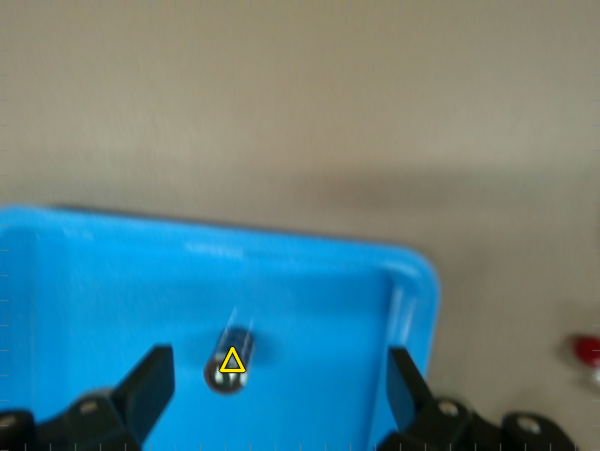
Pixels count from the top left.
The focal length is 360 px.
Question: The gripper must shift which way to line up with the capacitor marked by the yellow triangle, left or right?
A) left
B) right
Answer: A)

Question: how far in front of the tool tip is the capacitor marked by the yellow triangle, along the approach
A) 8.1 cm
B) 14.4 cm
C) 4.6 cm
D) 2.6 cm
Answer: A)

